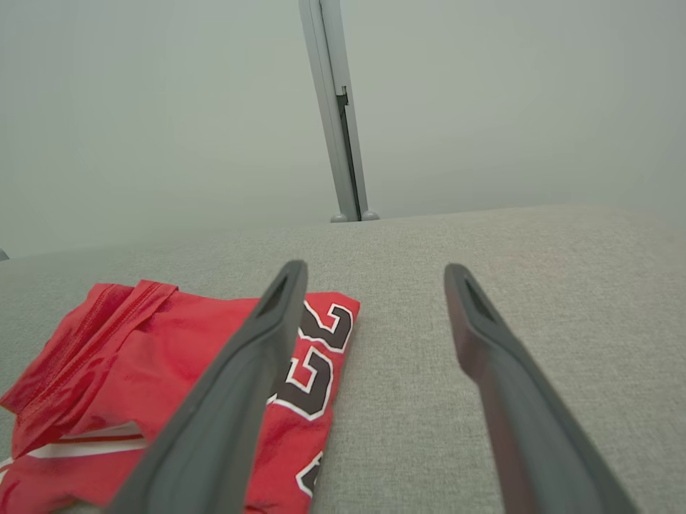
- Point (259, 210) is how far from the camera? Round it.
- 81 cm
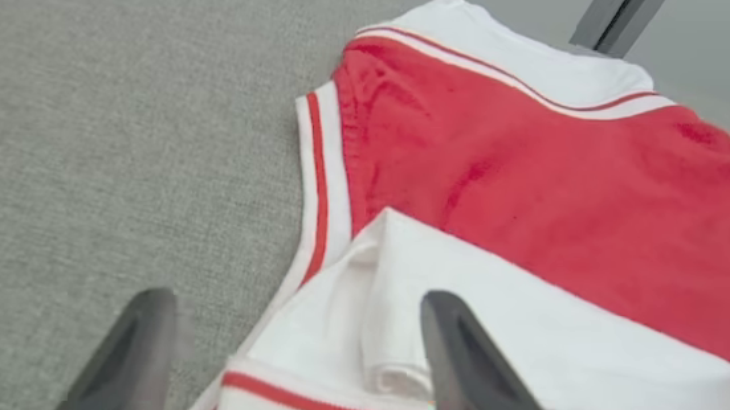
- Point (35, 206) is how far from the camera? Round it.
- 17 cm
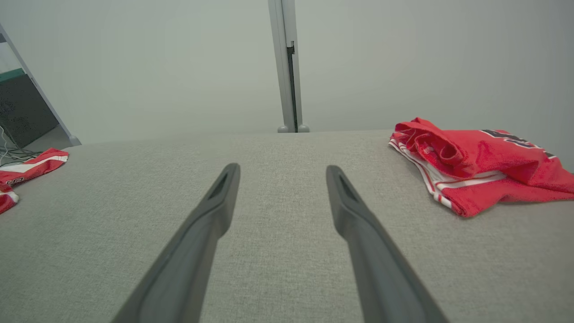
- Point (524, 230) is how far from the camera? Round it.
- 21 cm
